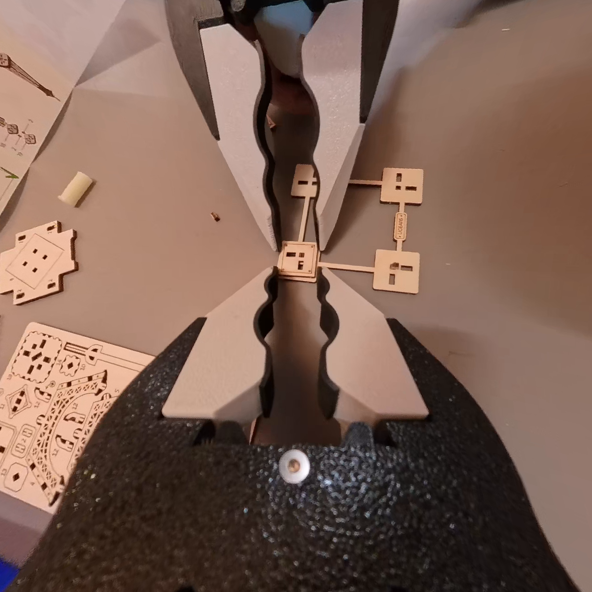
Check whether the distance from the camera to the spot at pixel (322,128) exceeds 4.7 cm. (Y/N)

Y

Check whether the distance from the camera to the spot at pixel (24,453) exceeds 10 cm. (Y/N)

Y

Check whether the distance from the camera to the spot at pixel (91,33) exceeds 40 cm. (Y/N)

N

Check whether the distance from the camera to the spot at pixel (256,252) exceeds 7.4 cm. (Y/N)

Y

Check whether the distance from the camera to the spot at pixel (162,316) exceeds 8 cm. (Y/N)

Y

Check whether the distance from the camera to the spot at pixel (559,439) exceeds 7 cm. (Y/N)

Y

